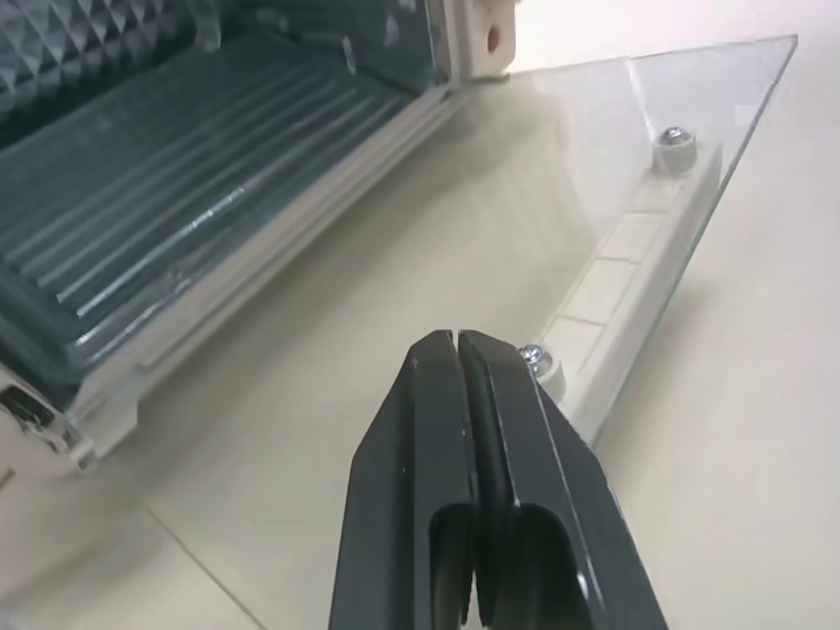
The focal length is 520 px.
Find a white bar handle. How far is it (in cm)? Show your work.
Position in the image: (643, 251)
Opposite edges: (589, 260), (667, 300)
Size in the image = √((667 − 589)² + (300 − 260)²) = 88 px
True size ≈ 2.6 cm
Distance from the camera = focal length × true size ÷ size in the image = 520 × 2.6 ÷ 88 = 15.4 cm
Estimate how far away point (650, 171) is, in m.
0.176
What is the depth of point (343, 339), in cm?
20.5
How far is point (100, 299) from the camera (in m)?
0.189
